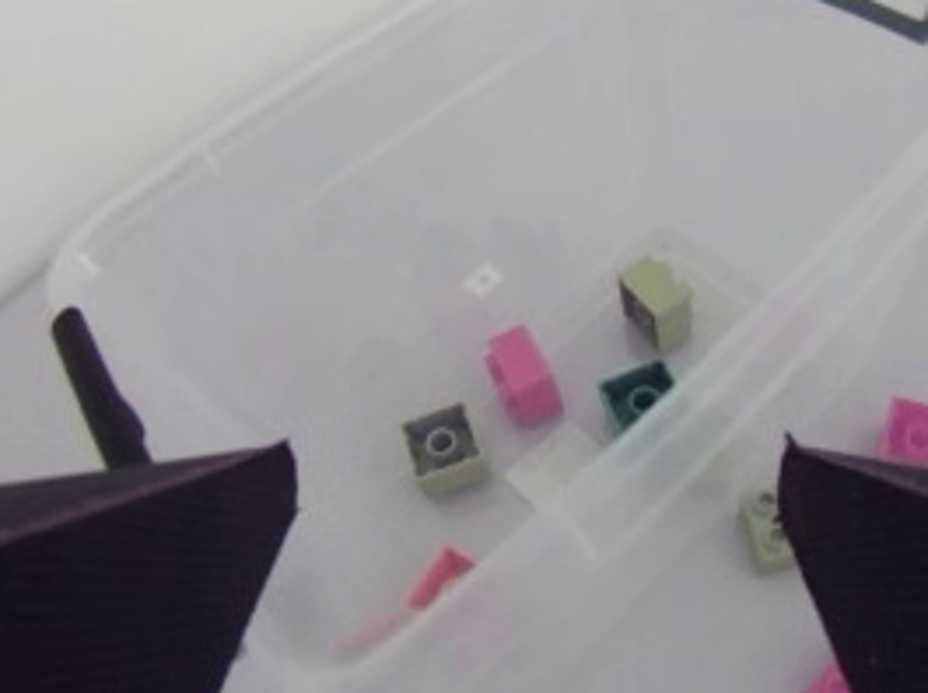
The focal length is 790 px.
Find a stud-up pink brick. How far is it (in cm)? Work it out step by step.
Position in the image: (523, 383)
Endpoints: (500, 333), (542, 418)
Apparent span = √((542 − 500)² + (418 − 333)²) = 95 px
Physical span ≈ 4.2 cm
Depth = focal length × physical span / apparent span = 790 × 4.2 / 95 = 34.9 cm
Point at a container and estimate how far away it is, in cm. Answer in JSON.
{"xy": [688, 96], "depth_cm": 36.2}
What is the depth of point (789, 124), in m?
0.33
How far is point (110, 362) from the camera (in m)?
0.21
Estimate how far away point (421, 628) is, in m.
0.13
